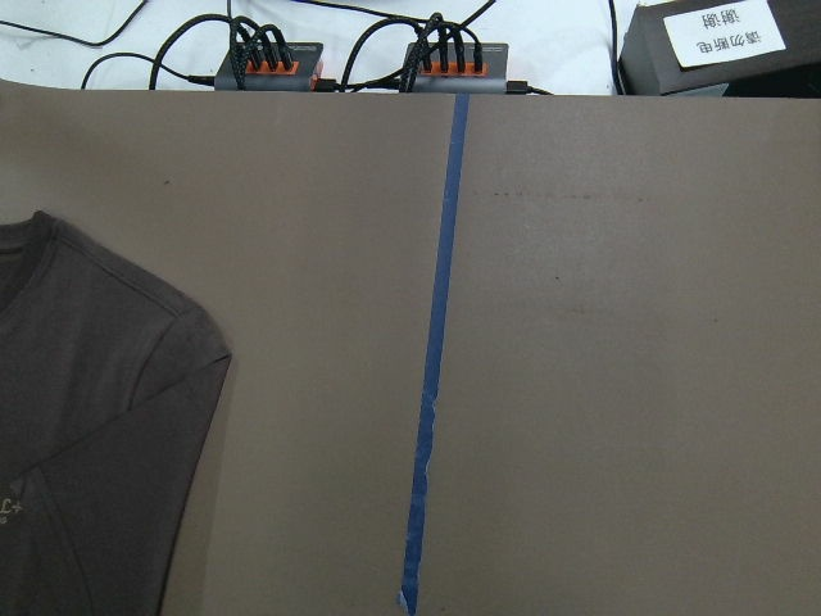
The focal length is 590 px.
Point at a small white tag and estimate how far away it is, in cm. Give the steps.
Pixel: (736, 31)
Edges: (672, 44), (775, 22)
Apparent span = √((775 - 672)² + (44 - 22)²) = 105 px
Real span ≈ 7.9 cm
Distance = focal length × real span / apparent span = 590 × 7.9 / 105 = 44.4 cm
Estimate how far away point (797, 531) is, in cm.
33.6
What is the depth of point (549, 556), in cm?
34.9
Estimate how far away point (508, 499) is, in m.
0.360
